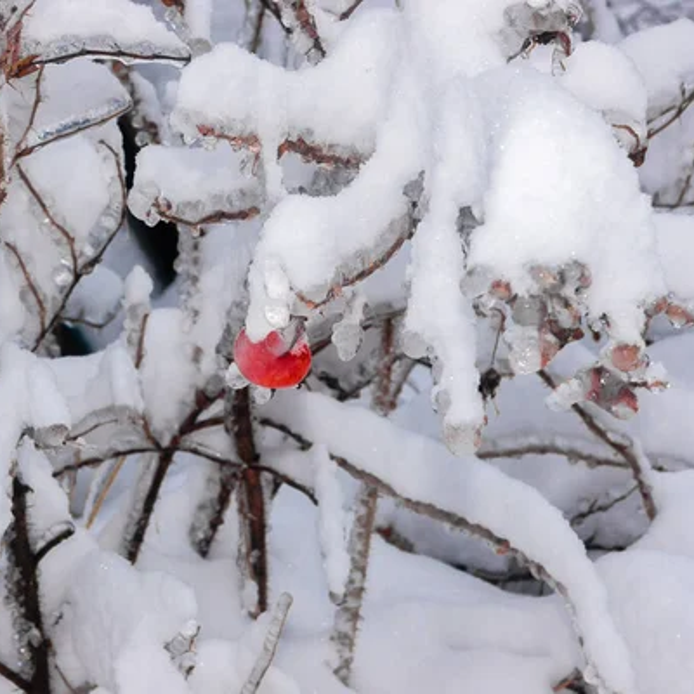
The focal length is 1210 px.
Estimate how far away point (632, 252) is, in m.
0.179
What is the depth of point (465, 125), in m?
0.190
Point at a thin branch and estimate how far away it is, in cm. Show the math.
Pixel: (248, 500)
Edges: (240, 389), (261, 613)
Span in pixels = √((261 - 240)² + (613 - 389)²) = 225 px
True span ≈ 6.5 cm
Distance = focal length · true span / span in pixels = 1210 · 6.5 / 225 = 35.0 cm
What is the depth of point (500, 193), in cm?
18.0
